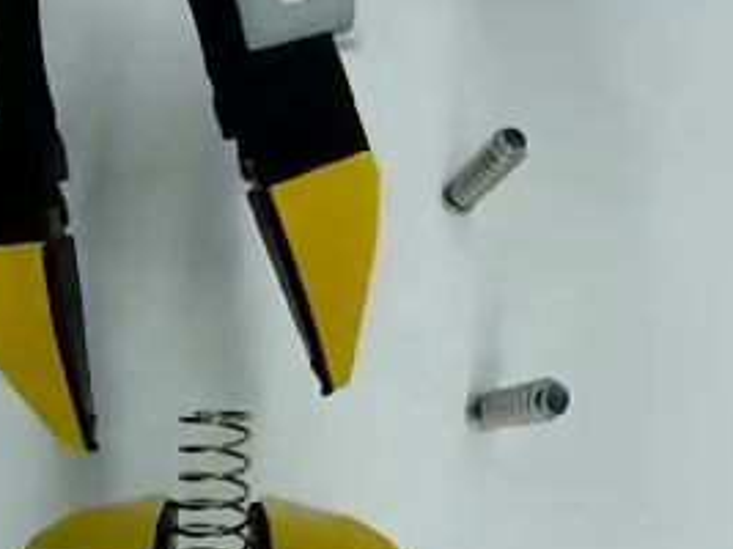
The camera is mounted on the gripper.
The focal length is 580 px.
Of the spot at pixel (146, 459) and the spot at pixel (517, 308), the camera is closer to the spot at pixel (146, 459).
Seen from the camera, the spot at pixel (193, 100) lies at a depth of 252 millimetres.
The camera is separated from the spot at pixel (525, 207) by 286 millimetres.
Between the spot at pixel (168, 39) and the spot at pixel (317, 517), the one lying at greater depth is the spot at pixel (168, 39).
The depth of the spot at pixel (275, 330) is 233 millimetres.
